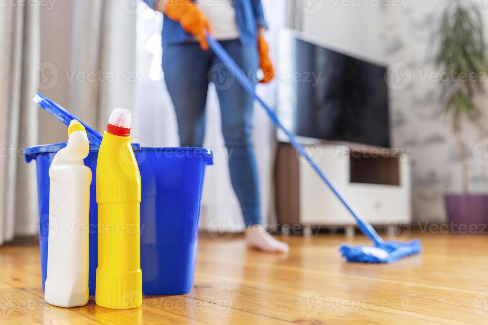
### Judging from the image, how far is the white cleaning bottle @ (69, 222) from the blue plastic bucket @ (156, 213), in meters?
0.140 m

### What distance is the blue plastic bucket @ (156, 213) from the camera at, in meters?
1.095 m

### How far does the camera sit from the white cleaning bottle @ (69, 222), in meters?
1.022 m

### What is the distance between the camera and the yellow cleaning bottle @ (118, 218), in meters?
1.016 m

### How far does the camera sit from pixel (125, 259), in meters?
1.015 m

### For this image, determine the depth of pixel (57, 189). (Unit: meters)
1.034 m

### How much distance lies between the yellow cleaning bottle @ (118, 218) and pixel (125, 259), point to point, in meters?
0.062 m

